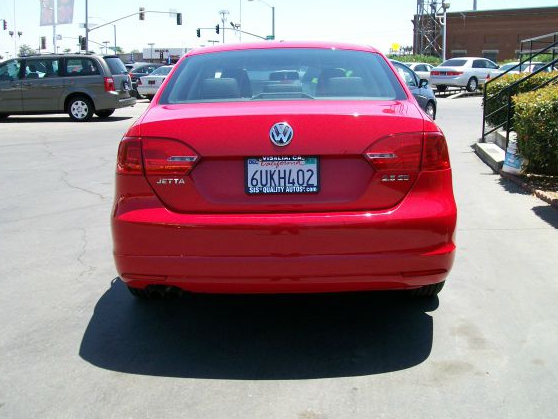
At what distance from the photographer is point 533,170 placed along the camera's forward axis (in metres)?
9.55

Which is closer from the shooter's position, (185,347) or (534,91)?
(185,347)

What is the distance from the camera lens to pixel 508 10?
65.3m

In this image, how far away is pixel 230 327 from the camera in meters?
4.32

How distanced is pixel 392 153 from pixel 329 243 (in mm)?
581

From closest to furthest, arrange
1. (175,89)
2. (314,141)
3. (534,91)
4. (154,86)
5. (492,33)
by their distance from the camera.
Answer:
1. (314,141)
2. (175,89)
3. (534,91)
4. (154,86)
5. (492,33)

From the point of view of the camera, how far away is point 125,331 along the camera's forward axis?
426 cm

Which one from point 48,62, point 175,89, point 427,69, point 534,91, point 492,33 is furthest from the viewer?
point 492,33

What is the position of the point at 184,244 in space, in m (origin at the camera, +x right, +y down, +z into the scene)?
(-0.49, 0.18, 3.66)

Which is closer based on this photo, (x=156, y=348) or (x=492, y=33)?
(x=156, y=348)

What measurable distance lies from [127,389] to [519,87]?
11841mm

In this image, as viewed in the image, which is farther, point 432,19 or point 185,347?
point 432,19

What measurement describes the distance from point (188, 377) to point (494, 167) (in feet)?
26.3

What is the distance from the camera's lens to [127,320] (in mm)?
4455

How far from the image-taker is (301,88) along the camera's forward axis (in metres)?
4.58

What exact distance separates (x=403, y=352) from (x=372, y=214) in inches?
32.6

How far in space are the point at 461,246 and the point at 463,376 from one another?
2.69 metres

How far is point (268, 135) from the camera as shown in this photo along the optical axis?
3.64 meters

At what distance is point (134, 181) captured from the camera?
3.77 m

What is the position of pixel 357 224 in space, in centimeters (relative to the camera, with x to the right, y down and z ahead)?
(40, 8, 360)

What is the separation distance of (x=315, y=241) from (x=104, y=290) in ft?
6.86

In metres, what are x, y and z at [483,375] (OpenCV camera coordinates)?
(1.03, 0.84, 3.59)

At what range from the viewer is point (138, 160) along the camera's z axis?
3757 millimetres
